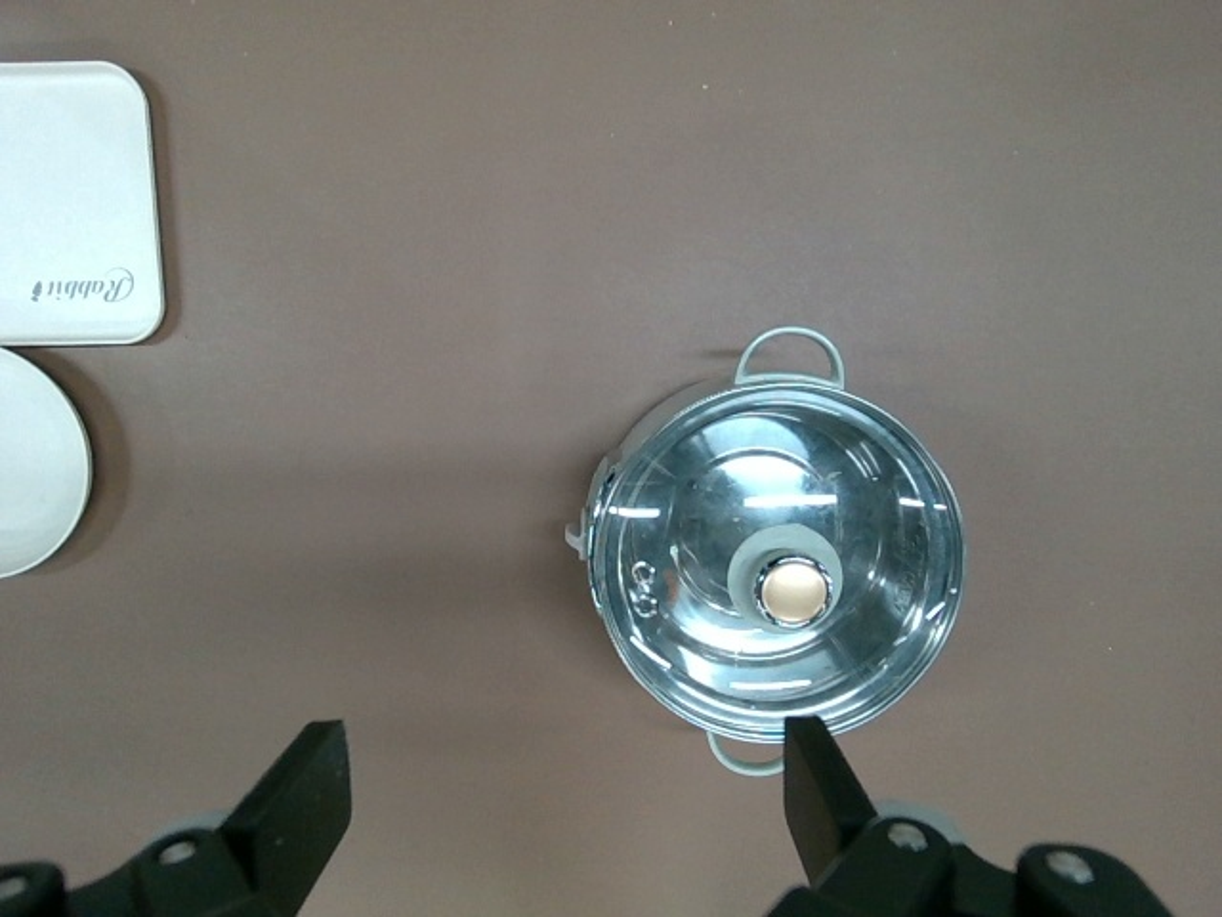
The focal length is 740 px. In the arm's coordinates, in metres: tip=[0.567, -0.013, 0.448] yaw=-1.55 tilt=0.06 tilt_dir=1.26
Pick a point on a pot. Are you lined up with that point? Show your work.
Pot: at (774, 574)
Going straight down, the gripper lands at: (622, 502)
Offset right in the picture ≈ 0.090 m
Offset up in the picture ≈ -0.035 m
Picture right, in the arm's axes = (cos(yaw), sin(yaw)) = (cos(-1.55), sin(-1.55)) = (0.021, -1.000)
Picture up, in the arm's axes = (-sin(yaw), cos(yaw)) = (1.000, 0.021)
Move = offset right * picture right + offset up * picture up = 0.090 * (0.021, -1.000) + (-0.035) * (1.000, 0.021) = (-0.033, -0.091) m
Goal = tip + move = (0.567, -0.013) + (-0.033, -0.091) = (0.534, -0.104) m
Length of the move = sqrt((-0.033)^2 + (-0.091)^2) = 0.097 m
Lined up (within 0.02 m)? 0.097 >= 0.02, so no
